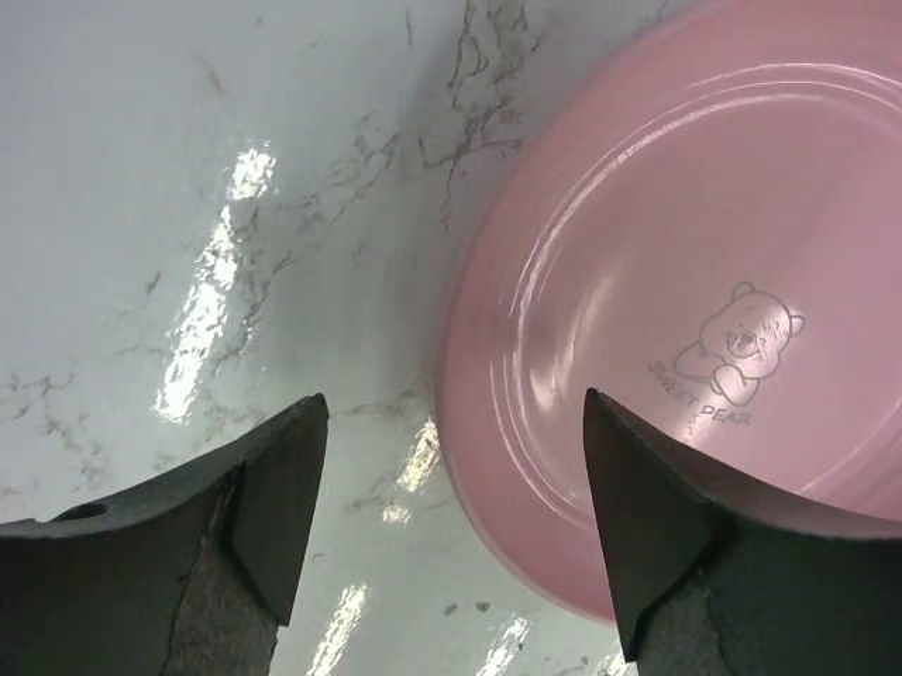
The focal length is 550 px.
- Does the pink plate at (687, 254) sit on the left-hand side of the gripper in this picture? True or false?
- False
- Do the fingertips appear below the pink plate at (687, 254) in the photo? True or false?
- True
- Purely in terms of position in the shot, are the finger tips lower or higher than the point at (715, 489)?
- Higher
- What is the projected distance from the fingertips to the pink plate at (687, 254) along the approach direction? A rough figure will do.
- Roughly 5 cm
